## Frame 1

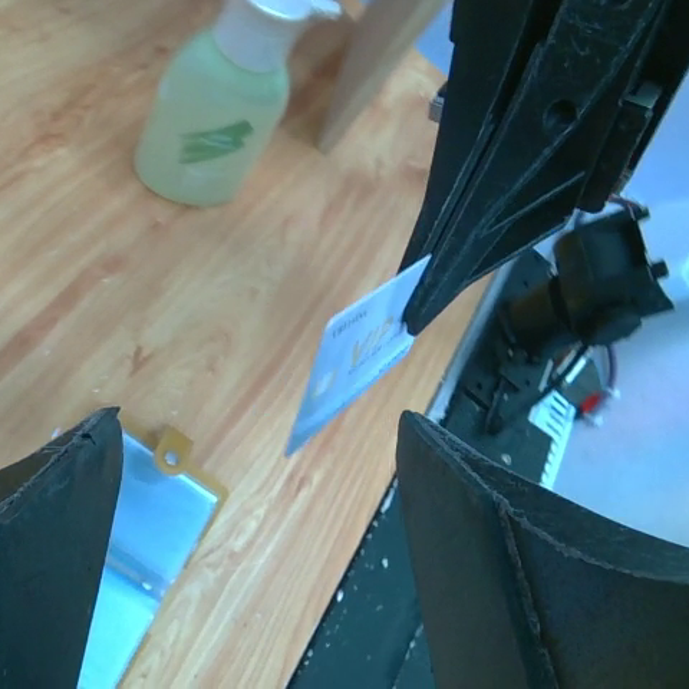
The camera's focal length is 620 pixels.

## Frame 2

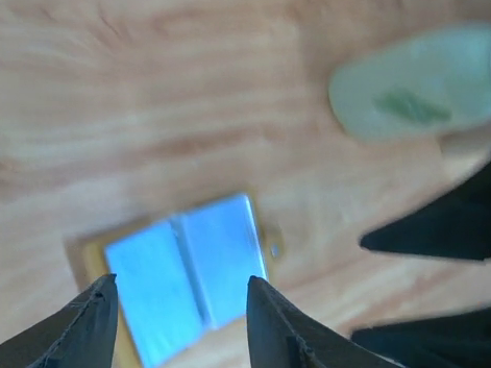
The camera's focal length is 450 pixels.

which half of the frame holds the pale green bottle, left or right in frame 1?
Left
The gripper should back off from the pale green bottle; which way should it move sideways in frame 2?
Left
